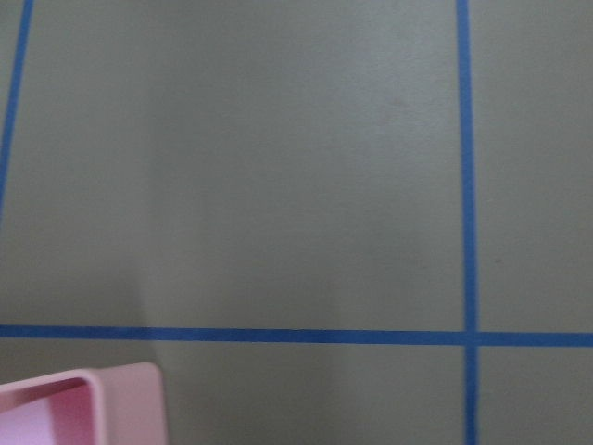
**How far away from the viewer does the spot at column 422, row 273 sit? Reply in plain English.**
Maybe 331 millimetres.

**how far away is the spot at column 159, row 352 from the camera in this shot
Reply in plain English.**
Approximately 339 millimetres.

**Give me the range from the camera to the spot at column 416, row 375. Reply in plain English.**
319 millimetres.

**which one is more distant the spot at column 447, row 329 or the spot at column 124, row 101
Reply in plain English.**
The spot at column 124, row 101 is deeper.

